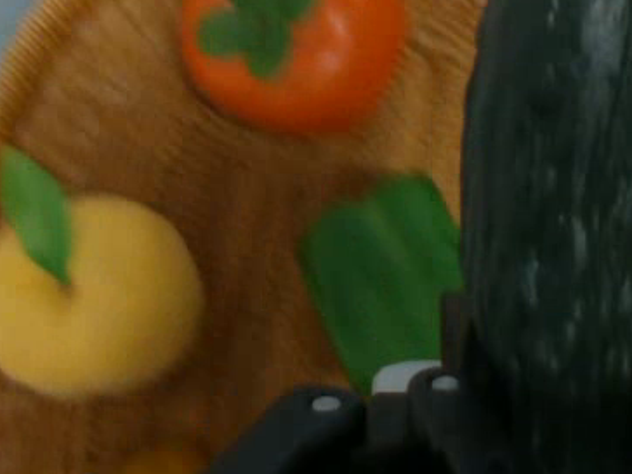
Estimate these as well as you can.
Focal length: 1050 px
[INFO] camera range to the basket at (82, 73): 44 cm
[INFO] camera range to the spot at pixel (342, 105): 41 cm
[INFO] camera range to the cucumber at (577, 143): 14 cm
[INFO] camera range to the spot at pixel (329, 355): 43 cm
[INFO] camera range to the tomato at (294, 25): 39 cm
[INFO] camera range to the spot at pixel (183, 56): 42 cm
